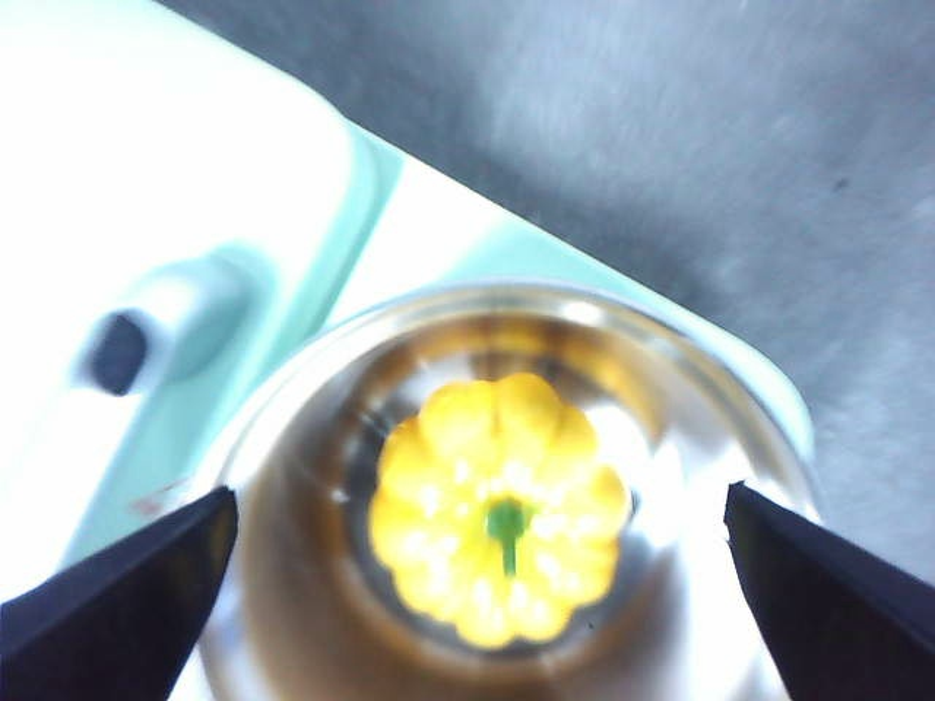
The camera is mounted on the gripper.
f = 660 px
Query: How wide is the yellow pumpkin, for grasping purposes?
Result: 7.5cm
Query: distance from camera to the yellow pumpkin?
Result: 18.8cm
